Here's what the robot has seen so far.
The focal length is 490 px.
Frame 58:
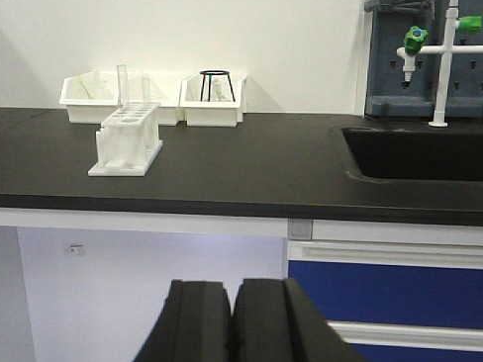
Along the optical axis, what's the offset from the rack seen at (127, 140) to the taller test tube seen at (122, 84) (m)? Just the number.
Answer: 0.40
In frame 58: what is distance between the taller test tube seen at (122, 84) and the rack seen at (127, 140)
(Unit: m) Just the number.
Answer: 0.45
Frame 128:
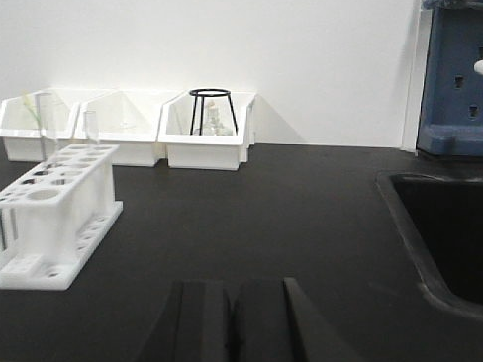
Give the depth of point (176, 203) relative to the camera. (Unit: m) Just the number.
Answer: 0.74
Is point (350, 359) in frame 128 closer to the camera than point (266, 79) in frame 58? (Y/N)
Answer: Y
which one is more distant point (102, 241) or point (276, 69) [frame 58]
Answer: point (276, 69)
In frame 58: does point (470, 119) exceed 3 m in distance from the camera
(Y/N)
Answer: N
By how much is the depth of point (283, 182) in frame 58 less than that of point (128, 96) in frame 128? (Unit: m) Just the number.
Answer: 0.25
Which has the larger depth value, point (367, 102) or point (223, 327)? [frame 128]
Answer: point (367, 102)
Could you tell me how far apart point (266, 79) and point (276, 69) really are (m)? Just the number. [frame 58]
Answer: 0.04
